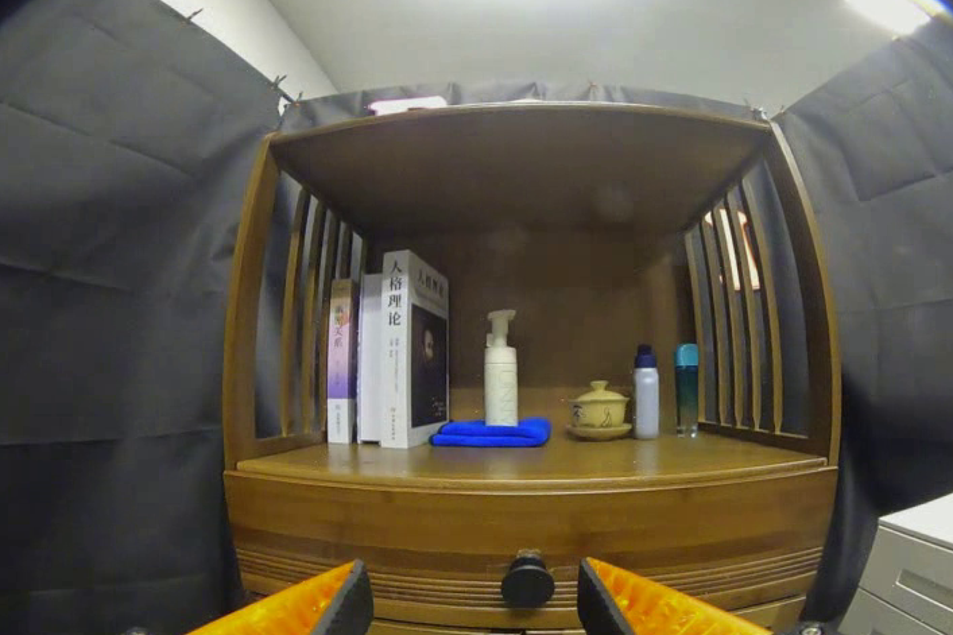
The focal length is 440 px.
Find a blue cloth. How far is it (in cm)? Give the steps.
Position in the image: (464, 434)
Edge pixels: (437, 432), (550, 432)
Size in pixels = 550 - 437 = 113 px
True size ≈ 13.4 cm
Depth = focal length · true size / size in pixels = 440 · 13.4 / 113 = 52.2 cm
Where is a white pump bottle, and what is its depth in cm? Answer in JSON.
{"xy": [499, 353], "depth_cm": 59.1}
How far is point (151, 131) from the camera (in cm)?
70.5
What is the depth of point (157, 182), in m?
0.77
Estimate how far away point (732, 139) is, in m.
0.33
